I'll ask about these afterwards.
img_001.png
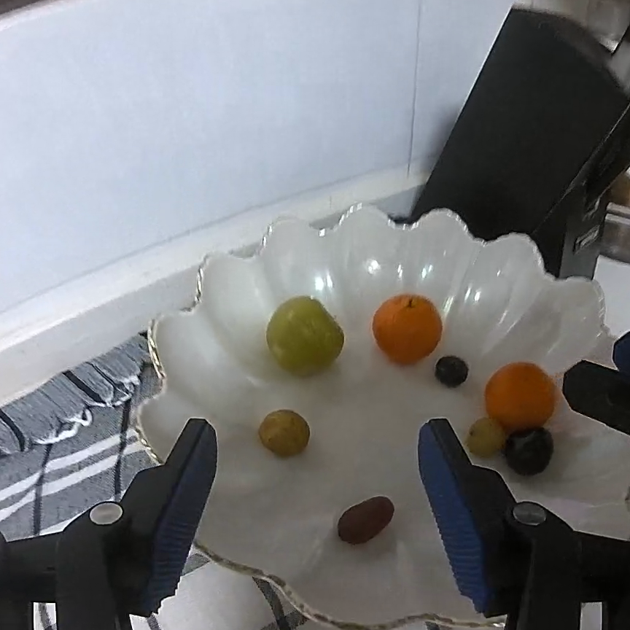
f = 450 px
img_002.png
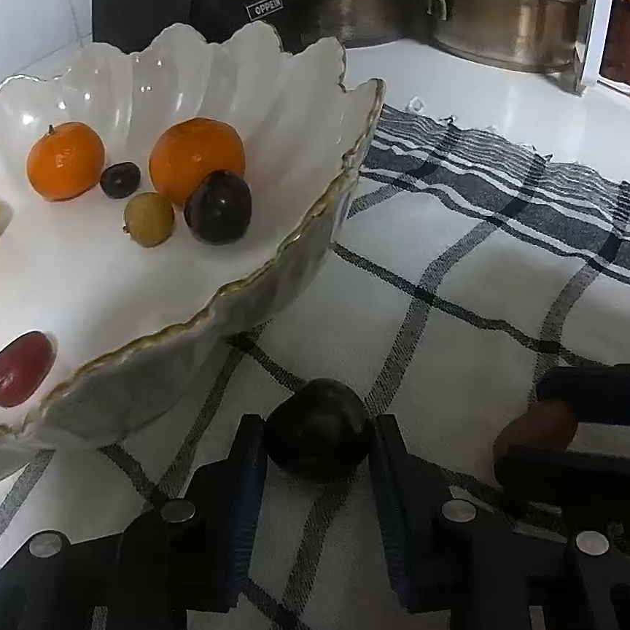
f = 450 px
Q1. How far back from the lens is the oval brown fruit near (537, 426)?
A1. 4.5 inches.

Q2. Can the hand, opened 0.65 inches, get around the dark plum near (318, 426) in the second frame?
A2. No.

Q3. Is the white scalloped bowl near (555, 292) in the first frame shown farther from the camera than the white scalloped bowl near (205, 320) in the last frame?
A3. Yes.

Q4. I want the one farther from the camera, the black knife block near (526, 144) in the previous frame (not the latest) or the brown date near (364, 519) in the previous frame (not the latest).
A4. The black knife block.

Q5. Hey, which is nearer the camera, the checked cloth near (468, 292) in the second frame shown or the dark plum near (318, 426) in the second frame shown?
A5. The dark plum.

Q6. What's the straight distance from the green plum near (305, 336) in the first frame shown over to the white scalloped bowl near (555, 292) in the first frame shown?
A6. 6.9 inches.

